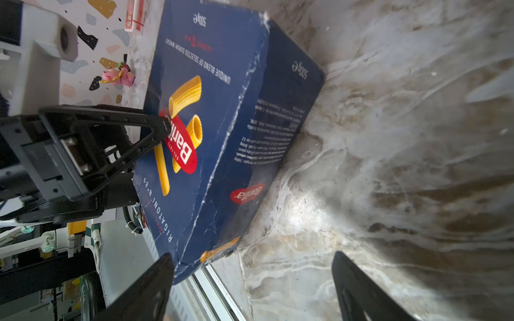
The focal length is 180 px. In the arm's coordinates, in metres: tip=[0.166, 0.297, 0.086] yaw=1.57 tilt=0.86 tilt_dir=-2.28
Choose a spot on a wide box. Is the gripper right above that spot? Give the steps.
Wide box: at (234, 85)
Going straight down, the gripper lands at: (310, 230)
Error right in the image: about -0.008 m
Error up in the image: about 0.089 m
Image right, in the arm's axes = (cos(yaw), sin(yaw)) = (cos(1.57), sin(1.57)) = (0.001, 1.000)
Image up, in the arm's axes = (-sin(yaw), cos(yaw)) = (-1.000, 0.001)
Move = error right * image right + error up * image up = -0.008 * (0.001, 1.000) + 0.089 * (-1.000, 0.001) = (-0.089, -0.008) m
Goal = tip + move = (0.166, 0.297) + (-0.089, -0.008) = (0.077, 0.289) m
Distance to move = sqrt((-0.089)^2 + (-0.008)^2) = 0.089 m
Lined up (within 0.02 m)? 0.089 >= 0.02, so no
